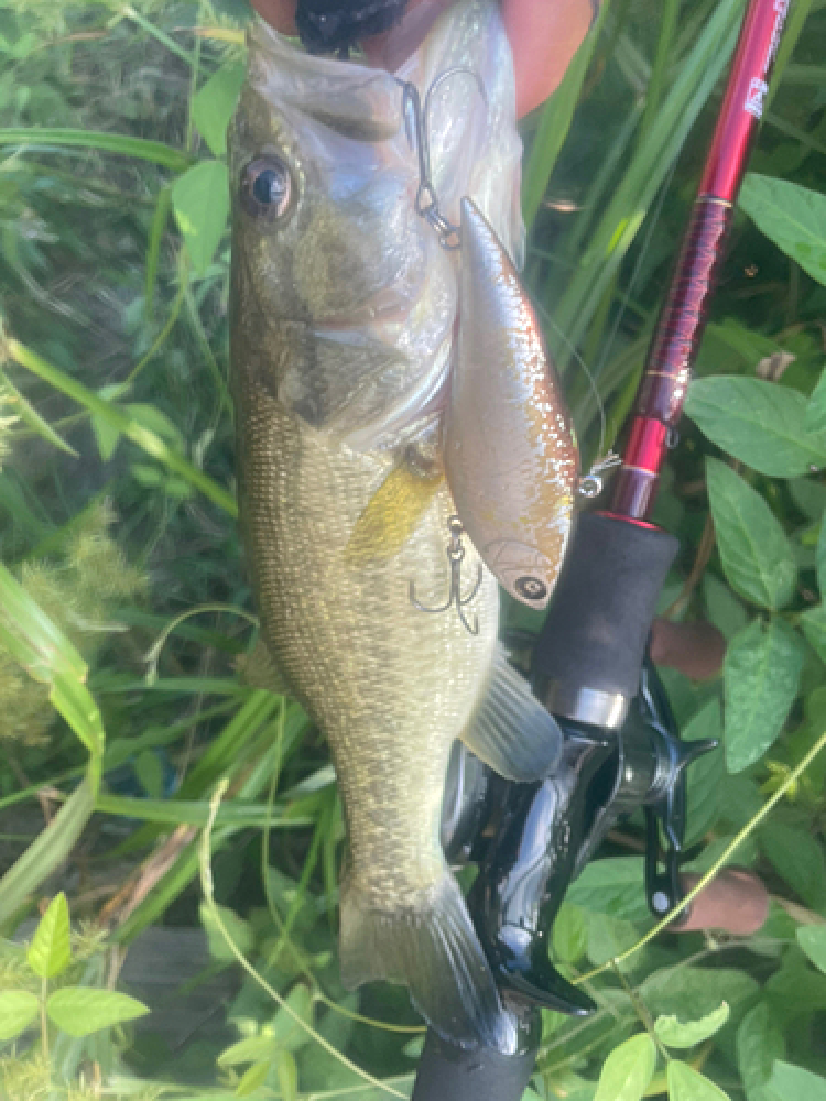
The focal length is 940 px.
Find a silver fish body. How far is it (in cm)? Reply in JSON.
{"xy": [364, 511], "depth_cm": 16.7}
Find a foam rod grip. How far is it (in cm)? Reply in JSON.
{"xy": [604, 606], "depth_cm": 18.0}
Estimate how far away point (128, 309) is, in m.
0.281
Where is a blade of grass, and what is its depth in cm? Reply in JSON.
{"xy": [194, 813], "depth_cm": 23.7}
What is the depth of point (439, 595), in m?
0.177
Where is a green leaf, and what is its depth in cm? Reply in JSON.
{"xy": [122, 426], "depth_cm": 21.0}
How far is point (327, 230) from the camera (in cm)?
15.7
